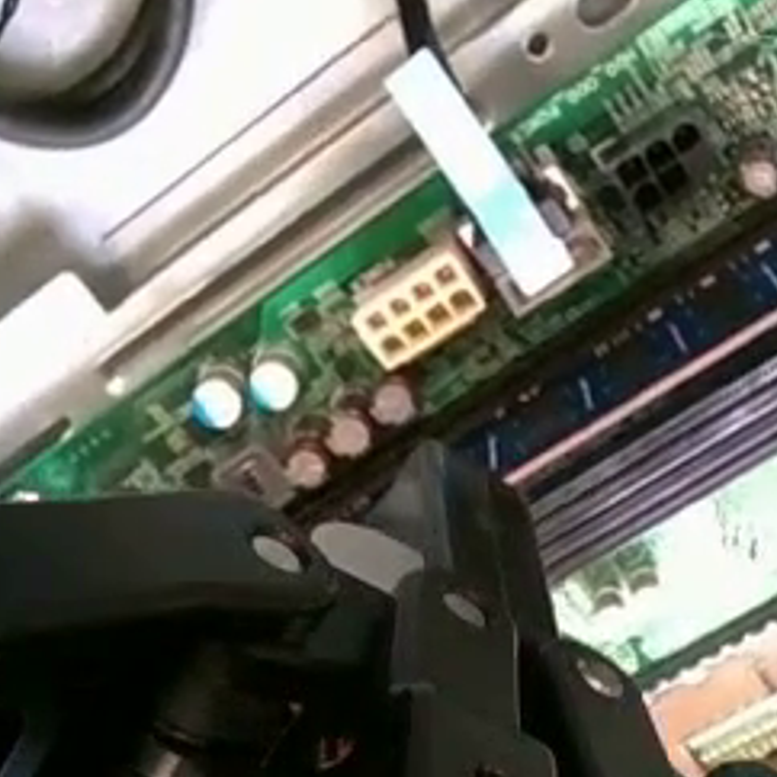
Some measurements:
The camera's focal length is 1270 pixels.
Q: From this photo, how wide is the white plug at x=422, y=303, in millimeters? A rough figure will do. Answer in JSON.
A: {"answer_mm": 13}
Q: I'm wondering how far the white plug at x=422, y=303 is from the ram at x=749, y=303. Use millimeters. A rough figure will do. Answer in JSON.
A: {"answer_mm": 48}
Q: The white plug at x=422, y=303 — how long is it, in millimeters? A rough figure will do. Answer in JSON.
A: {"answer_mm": 21}
